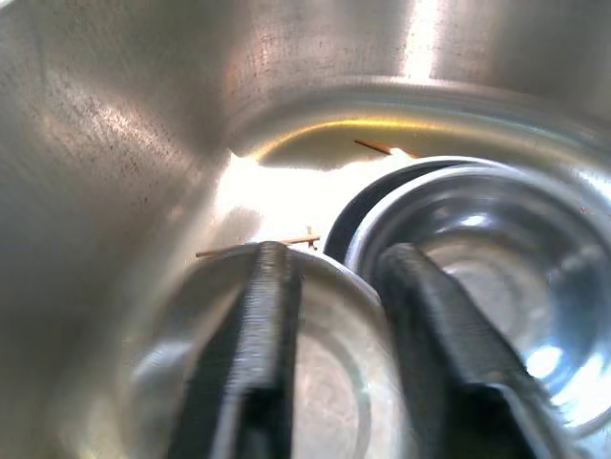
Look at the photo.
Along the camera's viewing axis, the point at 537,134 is 33.4 cm out.
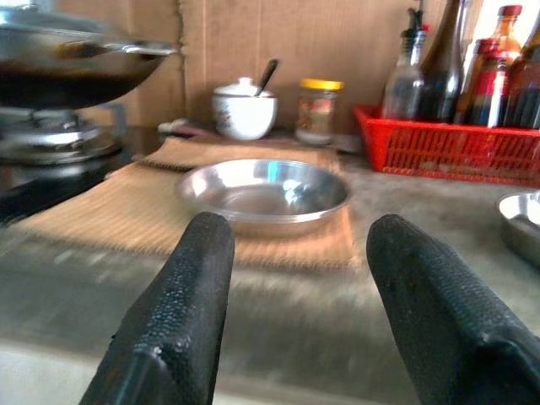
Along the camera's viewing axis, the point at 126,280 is 24.1 cm out.
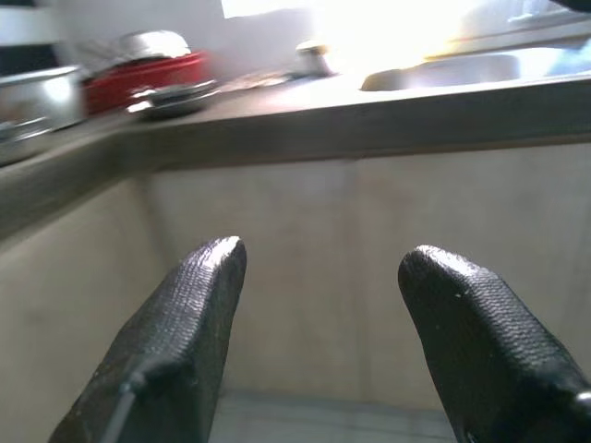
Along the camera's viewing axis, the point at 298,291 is 81.3 cm out.
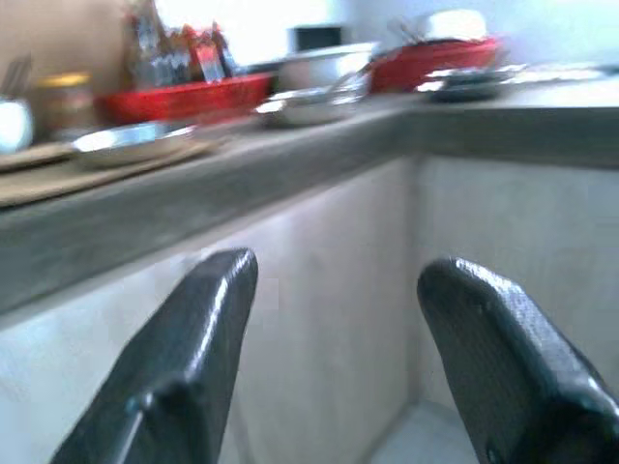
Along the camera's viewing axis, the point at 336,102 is 63.2 cm out.
